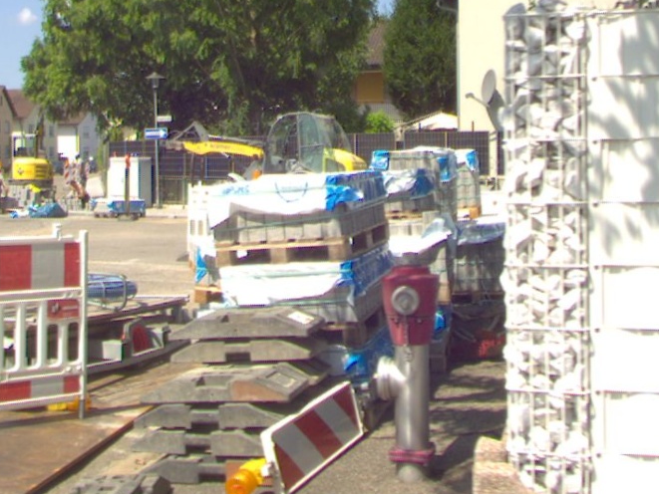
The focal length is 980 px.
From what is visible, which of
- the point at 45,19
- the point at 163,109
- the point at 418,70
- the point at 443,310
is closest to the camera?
the point at 443,310

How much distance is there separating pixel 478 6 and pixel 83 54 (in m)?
13.2

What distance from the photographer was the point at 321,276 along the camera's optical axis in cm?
556

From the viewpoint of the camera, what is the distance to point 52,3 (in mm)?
33068

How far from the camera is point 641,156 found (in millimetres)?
3304

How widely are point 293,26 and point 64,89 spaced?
28.3 ft

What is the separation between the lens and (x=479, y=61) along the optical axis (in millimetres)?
29416

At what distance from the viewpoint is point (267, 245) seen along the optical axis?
5667 millimetres

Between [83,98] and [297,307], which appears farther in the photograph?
[83,98]

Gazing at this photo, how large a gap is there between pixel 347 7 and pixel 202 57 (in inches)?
186

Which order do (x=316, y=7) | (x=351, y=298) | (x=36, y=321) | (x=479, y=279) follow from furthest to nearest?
(x=316, y=7) → (x=479, y=279) → (x=36, y=321) → (x=351, y=298)

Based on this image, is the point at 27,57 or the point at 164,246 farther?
the point at 27,57

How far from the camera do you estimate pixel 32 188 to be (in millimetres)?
29796

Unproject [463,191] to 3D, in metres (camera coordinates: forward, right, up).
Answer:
(11.86, 1.57, 0.65)

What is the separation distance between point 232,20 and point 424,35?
14.0m

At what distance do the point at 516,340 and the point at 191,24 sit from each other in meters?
27.8

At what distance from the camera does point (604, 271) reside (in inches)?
129

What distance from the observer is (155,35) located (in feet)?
102

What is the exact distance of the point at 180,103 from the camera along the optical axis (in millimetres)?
36854

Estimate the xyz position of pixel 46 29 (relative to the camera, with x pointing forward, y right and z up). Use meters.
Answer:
(34.08, -10.22, 7.55)

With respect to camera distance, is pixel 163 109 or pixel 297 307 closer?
pixel 297 307

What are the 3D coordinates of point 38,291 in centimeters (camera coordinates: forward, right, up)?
(562, -170, -25)

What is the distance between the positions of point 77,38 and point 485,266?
25.5m
